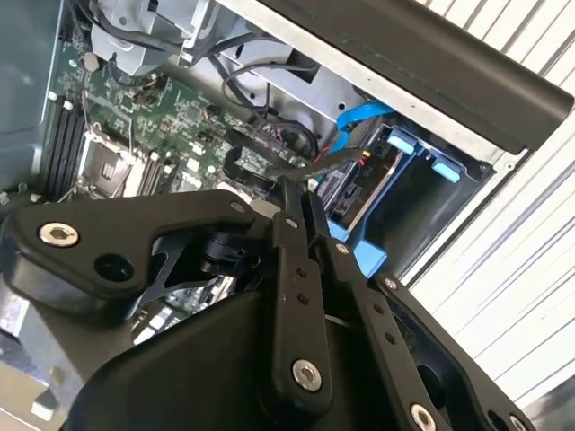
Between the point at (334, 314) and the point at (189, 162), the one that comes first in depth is the point at (334, 314).
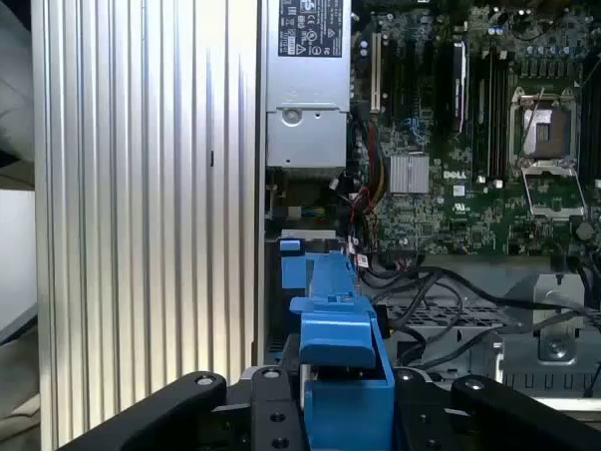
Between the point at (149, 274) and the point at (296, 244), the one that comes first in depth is the point at (296, 244).
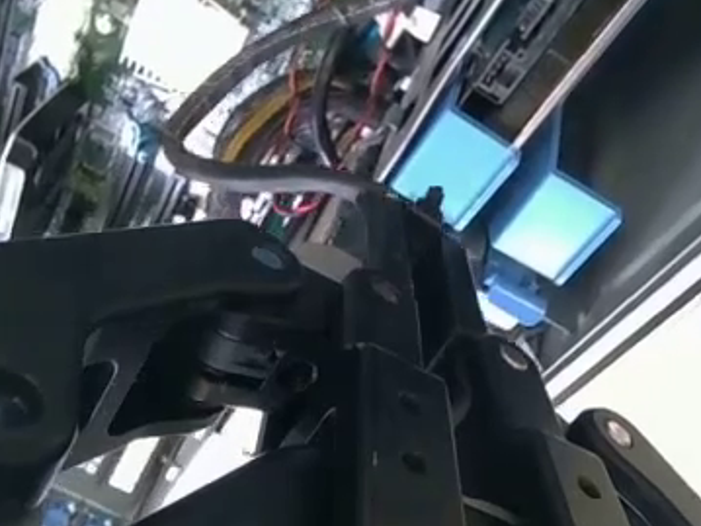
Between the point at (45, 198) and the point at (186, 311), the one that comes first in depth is the point at (186, 311).
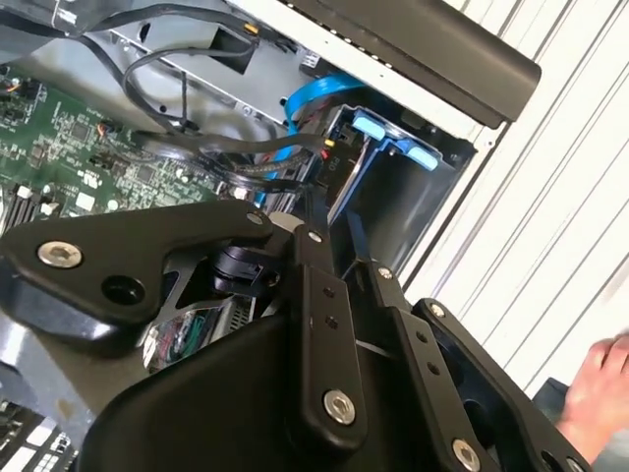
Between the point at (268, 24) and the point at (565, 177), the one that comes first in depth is the point at (268, 24).
